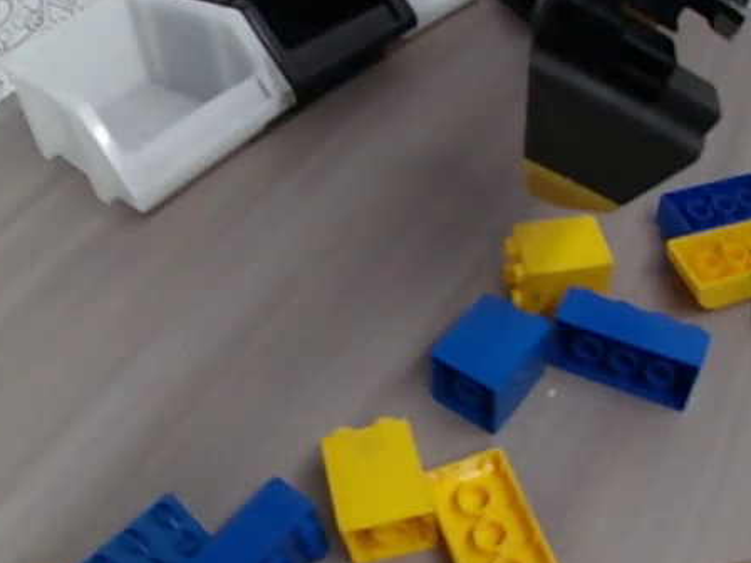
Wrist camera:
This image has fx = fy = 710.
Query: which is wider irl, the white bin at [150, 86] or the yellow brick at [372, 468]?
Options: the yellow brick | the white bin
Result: the white bin
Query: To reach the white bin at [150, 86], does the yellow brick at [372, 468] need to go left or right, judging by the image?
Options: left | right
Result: left
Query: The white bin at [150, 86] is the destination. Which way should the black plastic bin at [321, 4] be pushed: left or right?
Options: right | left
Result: left
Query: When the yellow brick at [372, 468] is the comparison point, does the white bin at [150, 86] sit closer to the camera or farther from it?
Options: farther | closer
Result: farther
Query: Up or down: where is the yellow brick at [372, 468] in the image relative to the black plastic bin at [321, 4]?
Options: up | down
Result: down
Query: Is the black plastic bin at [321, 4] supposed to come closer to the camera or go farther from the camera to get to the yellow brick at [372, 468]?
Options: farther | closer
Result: closer
